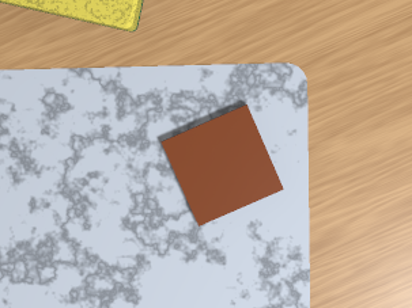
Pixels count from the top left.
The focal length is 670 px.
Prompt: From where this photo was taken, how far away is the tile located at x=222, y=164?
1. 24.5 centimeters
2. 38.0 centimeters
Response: 2

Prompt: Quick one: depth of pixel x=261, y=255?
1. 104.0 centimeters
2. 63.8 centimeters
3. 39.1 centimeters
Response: 3

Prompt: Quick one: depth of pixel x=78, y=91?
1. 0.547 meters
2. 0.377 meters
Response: 2

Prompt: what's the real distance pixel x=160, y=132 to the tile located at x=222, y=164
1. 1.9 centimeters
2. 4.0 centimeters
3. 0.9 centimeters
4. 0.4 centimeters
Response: 2

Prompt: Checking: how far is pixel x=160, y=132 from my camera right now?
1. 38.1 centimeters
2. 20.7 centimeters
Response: 1

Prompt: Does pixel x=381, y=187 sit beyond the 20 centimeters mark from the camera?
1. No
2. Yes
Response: 2

